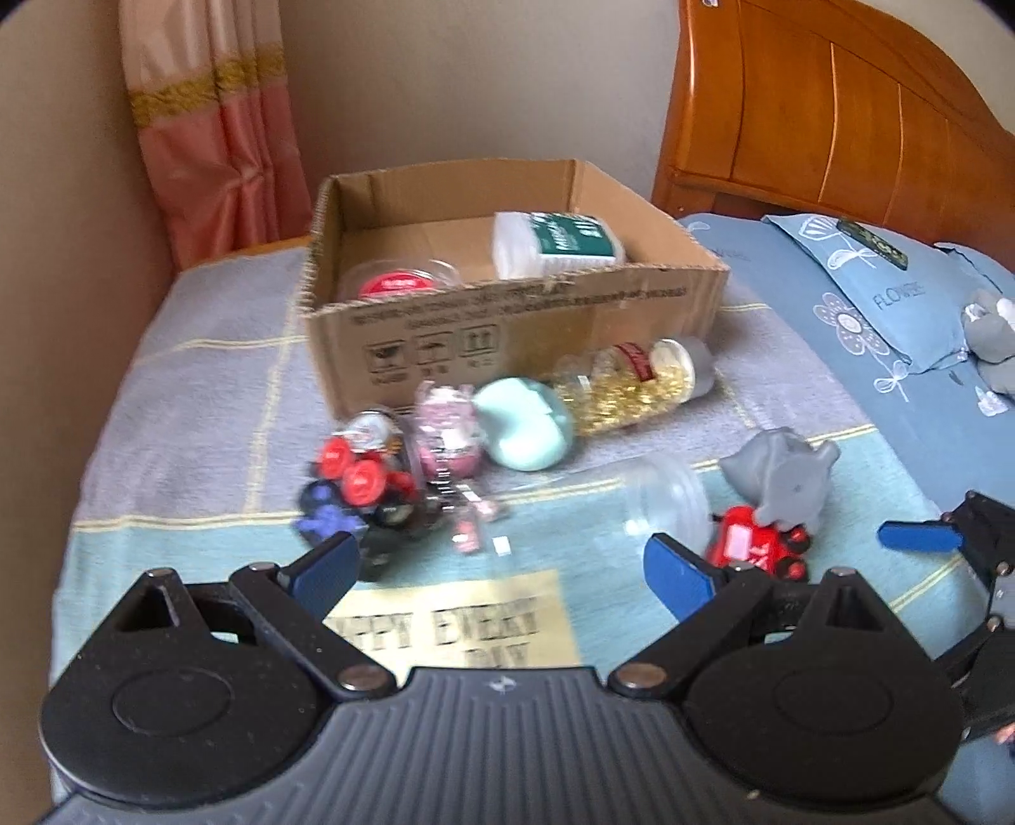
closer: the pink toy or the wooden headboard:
the pink toy
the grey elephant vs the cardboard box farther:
the cardboard box
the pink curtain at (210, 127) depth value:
44.0 centimetres
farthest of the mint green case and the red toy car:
the mint green case
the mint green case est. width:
4.8 centimetres
